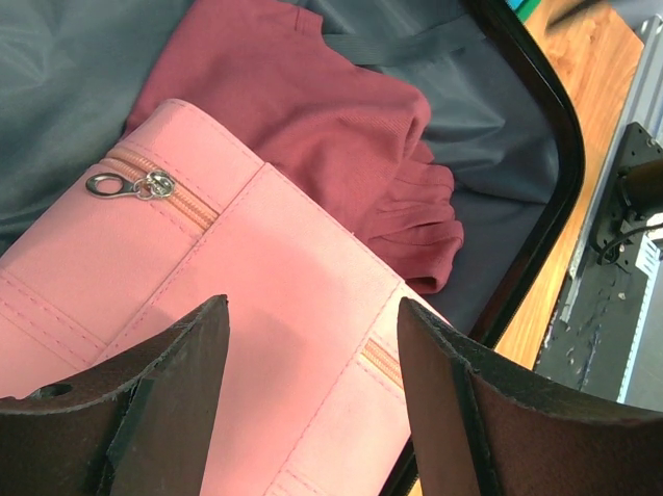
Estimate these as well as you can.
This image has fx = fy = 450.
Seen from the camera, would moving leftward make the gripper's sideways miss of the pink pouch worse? no
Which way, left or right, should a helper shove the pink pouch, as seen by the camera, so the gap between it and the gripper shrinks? right
